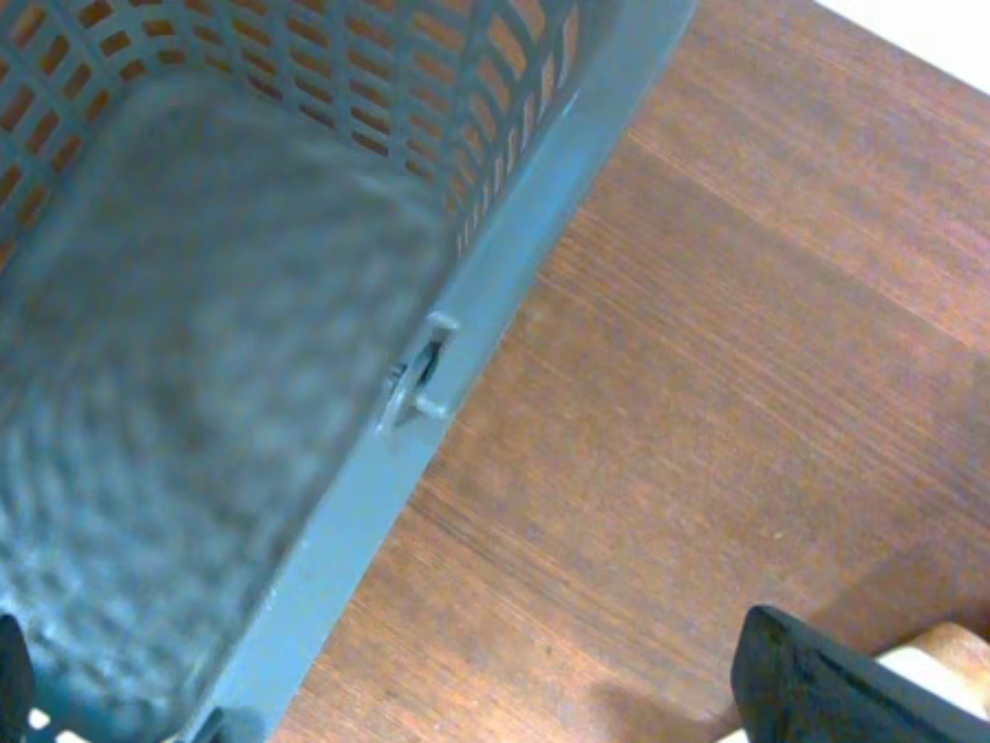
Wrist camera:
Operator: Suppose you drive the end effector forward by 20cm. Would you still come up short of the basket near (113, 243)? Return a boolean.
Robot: true
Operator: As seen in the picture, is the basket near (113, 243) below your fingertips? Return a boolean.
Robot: false
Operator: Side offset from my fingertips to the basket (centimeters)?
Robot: left by 16.5cm
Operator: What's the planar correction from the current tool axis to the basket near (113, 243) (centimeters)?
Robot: left by 16.5cm and down by 3.2cm
